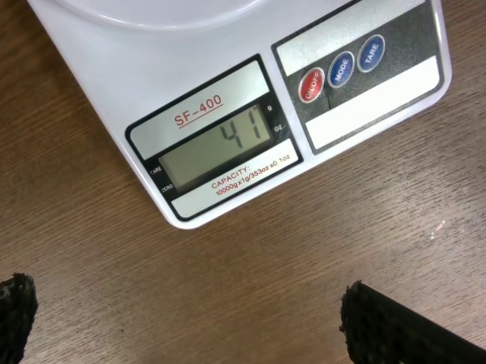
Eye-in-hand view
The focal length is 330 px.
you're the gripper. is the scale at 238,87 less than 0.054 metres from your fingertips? No.
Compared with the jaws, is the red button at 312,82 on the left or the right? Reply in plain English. Should be right.
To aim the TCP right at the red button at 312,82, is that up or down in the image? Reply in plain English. I'd say up.
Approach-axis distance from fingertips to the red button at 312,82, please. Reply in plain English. 0.082 metres or so.
